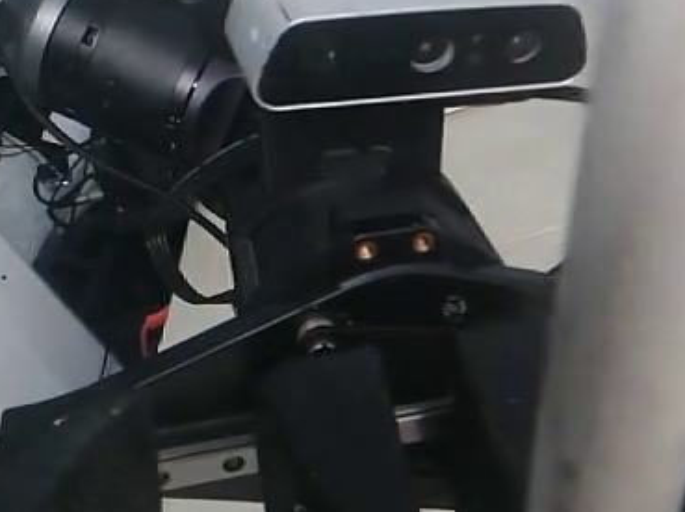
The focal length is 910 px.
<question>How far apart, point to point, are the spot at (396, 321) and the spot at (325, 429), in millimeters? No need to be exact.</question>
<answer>35 mm</answer>
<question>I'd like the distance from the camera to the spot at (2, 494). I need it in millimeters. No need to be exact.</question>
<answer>93 mm</answer>
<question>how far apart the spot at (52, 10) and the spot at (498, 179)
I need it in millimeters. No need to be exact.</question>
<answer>712 mm</answer>
